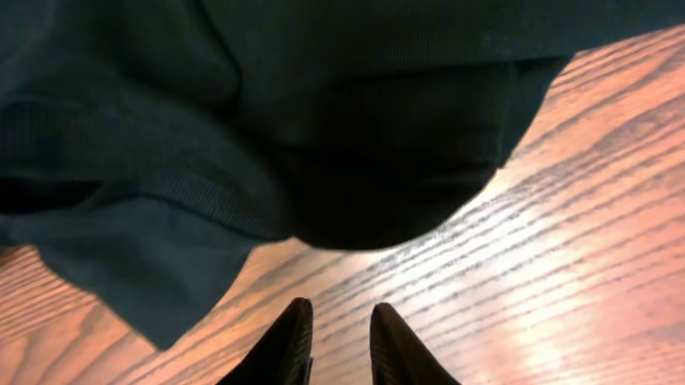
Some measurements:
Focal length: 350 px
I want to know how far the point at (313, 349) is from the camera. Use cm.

16.5 cm

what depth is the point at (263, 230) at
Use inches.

4.8 in

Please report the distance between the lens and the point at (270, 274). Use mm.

151 mm

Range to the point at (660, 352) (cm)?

14.8 cm

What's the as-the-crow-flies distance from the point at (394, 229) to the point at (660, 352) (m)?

0.132 m

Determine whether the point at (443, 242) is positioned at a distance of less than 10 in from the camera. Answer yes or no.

yes

